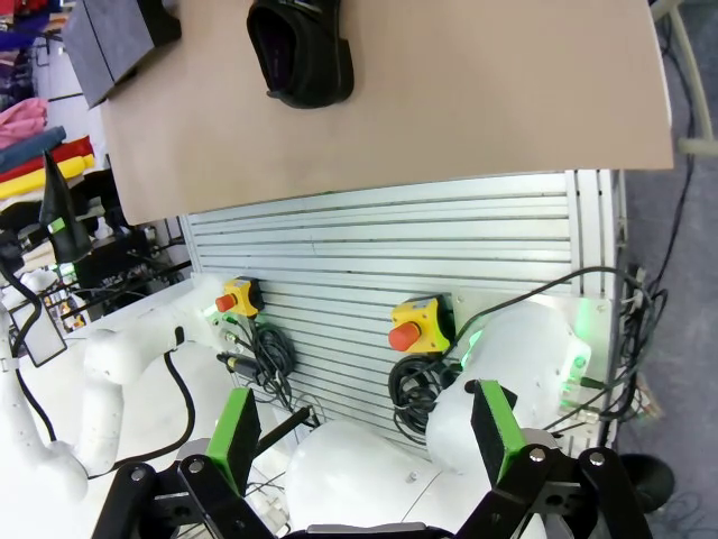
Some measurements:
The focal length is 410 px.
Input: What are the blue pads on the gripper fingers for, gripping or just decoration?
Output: The pads are green, not blue; likely for gripping.
Input: Report the depth value at the shoe at (301, 51). (in centimeters) Just the number.
Output: 37.6
Input: Please tell me the depth of the spot at pixel (518, 189) as seen from the camera. (in centimeters) Just the number.
Output: 50.6
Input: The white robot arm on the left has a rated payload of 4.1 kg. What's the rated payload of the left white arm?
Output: 4.1 kg
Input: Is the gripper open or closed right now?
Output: The gripper is open, with its two fingers well apart.
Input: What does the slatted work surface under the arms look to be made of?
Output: It looks like aluminum extrusion, or a similar metal.
